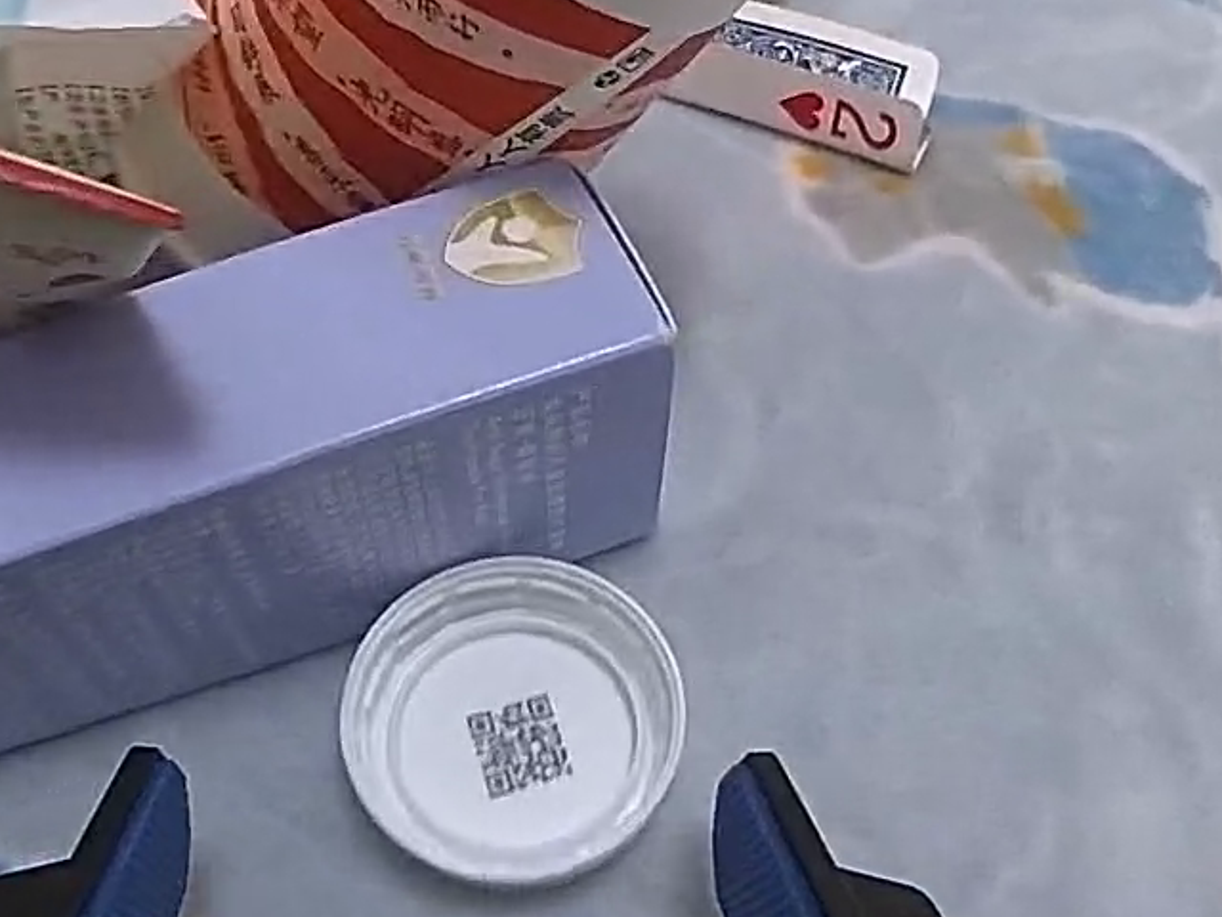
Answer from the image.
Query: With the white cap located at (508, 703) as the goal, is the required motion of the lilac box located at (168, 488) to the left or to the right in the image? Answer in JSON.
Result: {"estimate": "right"}
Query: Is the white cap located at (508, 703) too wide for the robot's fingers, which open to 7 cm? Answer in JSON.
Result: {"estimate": false}
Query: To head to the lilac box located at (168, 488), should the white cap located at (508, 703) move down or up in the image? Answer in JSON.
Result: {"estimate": "up"}
